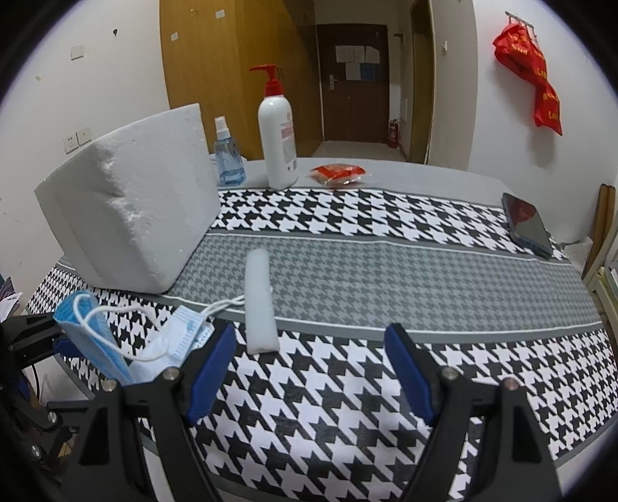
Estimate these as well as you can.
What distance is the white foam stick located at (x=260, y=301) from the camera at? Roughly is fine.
~18 cm
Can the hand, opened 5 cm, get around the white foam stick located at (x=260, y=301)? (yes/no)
Yes
